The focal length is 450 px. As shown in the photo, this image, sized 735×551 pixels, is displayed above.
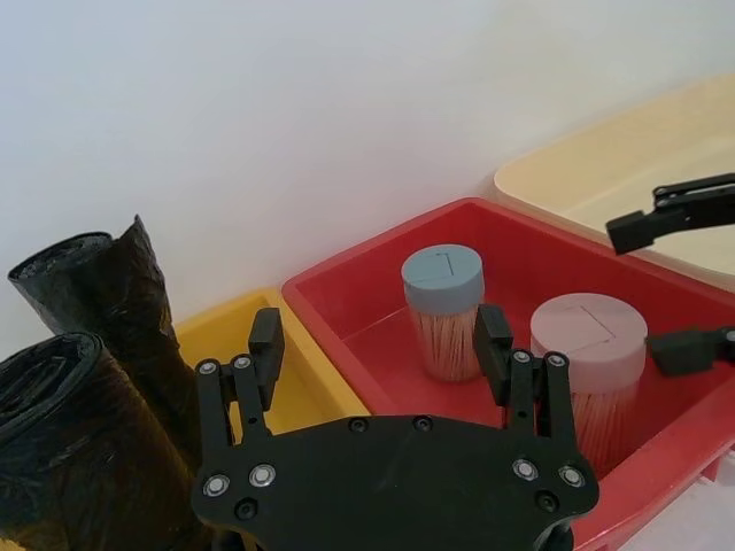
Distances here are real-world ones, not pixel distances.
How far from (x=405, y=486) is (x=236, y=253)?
24.9 cm

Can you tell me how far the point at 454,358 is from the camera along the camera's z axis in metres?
0.302

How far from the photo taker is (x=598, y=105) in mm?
449

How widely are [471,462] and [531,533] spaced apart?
0.066ft

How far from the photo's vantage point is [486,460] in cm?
11.1

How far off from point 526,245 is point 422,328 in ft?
0.368

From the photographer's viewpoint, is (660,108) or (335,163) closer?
(335,163)

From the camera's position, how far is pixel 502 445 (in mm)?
115

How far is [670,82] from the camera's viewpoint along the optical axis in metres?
0.481

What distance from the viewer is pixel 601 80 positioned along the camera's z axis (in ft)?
1.441

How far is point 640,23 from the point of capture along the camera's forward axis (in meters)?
0.434

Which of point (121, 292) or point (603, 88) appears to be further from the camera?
point (603, 88)

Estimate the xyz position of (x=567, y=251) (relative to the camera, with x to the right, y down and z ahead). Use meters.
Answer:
(0.138, -0.017, 0.308)

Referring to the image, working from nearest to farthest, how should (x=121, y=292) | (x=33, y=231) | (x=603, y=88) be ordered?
(x=121, y=292) < (x=33, y=231) < (x=603, y=88)

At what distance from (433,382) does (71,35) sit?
0.984 feet

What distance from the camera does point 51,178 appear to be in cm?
26.1

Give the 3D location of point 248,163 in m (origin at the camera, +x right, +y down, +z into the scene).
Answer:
(-0.080, -0.077, 0.306)

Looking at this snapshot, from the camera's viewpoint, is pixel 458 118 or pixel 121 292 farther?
pixel 458 118

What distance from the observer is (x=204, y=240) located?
311 mm

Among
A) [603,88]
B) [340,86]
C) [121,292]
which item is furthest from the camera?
[603,88]

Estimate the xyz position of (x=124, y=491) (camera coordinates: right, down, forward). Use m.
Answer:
(-0.077, 0.068, 0.143)

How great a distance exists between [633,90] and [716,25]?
0.395 feet

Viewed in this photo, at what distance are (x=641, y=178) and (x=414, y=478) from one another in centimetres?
50.7
